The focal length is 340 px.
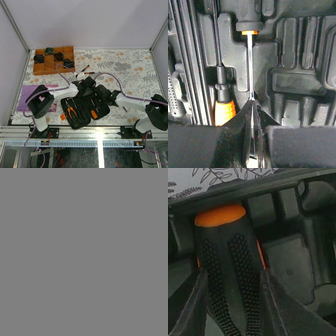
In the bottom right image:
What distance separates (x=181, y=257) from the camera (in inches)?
5.95

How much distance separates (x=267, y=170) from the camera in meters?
0.168

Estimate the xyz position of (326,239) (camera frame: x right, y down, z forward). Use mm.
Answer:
(37, -6, 168)

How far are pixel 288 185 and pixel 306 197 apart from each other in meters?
0.017

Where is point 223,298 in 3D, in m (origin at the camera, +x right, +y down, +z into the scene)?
(-0.013, 0.021, 0.151)

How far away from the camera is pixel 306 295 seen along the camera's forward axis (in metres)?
0.167

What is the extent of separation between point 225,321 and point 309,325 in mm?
76

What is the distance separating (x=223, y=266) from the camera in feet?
0.477

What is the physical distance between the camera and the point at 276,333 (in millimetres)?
82

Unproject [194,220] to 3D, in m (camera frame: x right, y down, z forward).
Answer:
(-0.025, -0.014, 0.147)

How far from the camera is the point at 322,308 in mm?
186

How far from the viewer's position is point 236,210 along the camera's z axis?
144 millimetres

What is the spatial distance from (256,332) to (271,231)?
48 millimetres

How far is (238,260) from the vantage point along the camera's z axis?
145 millimetres

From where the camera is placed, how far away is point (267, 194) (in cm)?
15.5

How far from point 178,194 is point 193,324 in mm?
82
